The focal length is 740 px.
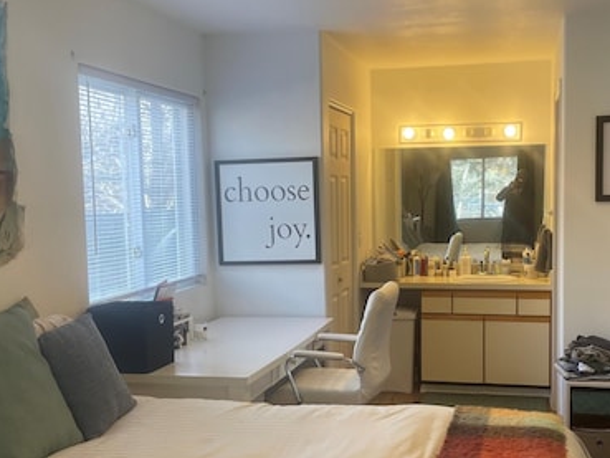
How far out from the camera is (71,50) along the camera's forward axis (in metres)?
3.24

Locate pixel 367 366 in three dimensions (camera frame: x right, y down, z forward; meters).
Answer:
(0.30, 0.66, 3.50)

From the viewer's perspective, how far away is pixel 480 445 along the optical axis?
2.20 m

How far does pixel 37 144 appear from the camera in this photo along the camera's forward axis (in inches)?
118

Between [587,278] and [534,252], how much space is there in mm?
1493

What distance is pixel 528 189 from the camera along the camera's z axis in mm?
5530

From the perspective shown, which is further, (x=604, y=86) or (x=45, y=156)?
(x=604, y=86)

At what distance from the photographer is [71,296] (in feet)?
10.4

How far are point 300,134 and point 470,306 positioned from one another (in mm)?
1761

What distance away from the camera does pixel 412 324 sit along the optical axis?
5.23 metres

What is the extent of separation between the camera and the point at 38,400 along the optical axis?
2322mm

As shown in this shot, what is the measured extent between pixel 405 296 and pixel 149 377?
9.18 ft

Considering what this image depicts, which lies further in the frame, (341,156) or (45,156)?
(341,156)

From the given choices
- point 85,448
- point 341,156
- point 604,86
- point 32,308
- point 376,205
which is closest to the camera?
point 85,448

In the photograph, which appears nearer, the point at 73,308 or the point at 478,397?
the point at 73,308

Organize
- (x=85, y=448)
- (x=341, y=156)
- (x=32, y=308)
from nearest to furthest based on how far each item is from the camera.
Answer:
(x=85, y=448), (x=32, y=308), (x=341, y=156)

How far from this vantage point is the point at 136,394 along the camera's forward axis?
327 cm

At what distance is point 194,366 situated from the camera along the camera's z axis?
10.5 ft

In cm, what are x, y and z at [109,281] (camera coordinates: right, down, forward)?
(-90, 25, 350)

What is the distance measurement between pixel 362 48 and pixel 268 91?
82cm

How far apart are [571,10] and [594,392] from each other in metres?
2.01

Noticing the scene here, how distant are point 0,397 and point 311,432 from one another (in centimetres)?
94

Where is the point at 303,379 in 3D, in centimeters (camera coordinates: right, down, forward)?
(-1, 76, 373)
